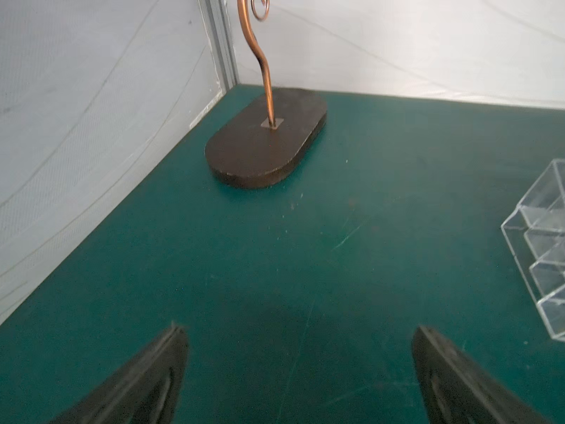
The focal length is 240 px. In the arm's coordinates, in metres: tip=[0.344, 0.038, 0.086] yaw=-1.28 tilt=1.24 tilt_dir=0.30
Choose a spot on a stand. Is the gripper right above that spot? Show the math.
Stand: at (265, 140)
Spot straight below the gripper: (303, 380)
Error right in the image ~ -0.044 m
Error up in the image ~ 0.227 m
Image right, in the arm's axes = (cos(yaw), sin(yaw)) = (cos(-1.28), sin(-1.28)) = (0.287, -0.958)
Image up, in the arm's axes = (-sin(yaw), cos(yaw)) = (0.958, 0.287)
Move = error right * image right + error up * image up = -0.044 * (0.287, -0.958) + 0.227 * (0.958, 0.287) = (0.205, 0.107) m
New position = tip + move = (0.344, 0.038) + (0.205, 0.107) = (0.549, 0.145) m
Distance to move = sqrt(0.205**2 + 0.107**2) = 0.231 m
Lined up (within 0.02 m)? 0.231 >= 0.02, so no
